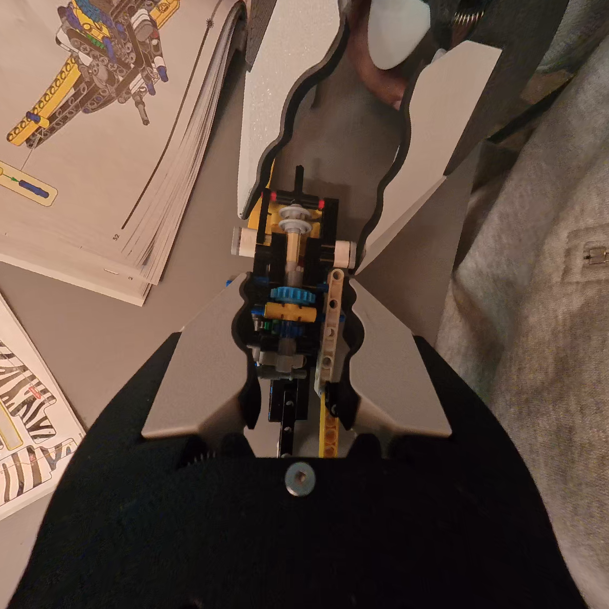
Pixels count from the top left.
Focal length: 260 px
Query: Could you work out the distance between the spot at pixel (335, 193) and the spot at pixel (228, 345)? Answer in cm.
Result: Just about 14.1 cm.
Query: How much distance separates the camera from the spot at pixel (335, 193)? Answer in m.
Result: About 0.182 m.
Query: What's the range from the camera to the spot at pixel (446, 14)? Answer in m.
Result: It's roughly 0.087 m from the lens.
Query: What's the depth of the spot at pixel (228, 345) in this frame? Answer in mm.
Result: Maybe 87 mm.
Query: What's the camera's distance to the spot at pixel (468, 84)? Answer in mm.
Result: The depth is 95 mm.
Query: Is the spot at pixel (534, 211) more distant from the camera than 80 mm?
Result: Yes.
